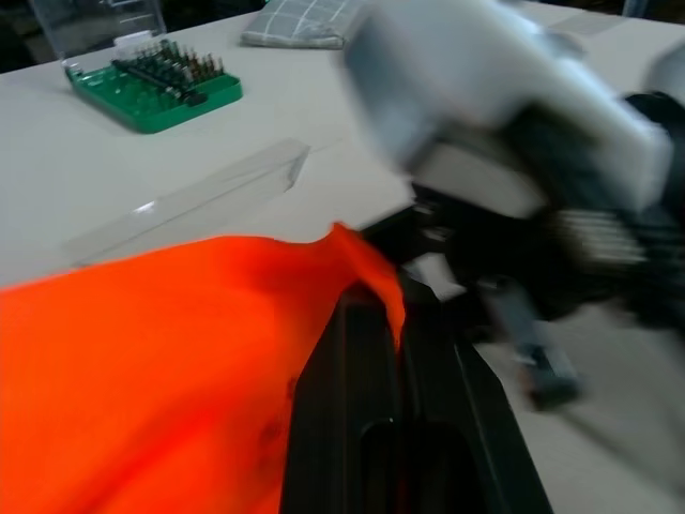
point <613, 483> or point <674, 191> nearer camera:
Point <674, 191>.
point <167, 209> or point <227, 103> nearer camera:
Point <167, 209>.
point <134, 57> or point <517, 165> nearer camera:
Point <517, 165>.
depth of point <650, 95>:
11.5 centimeters.
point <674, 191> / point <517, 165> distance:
5.3 centimeters.
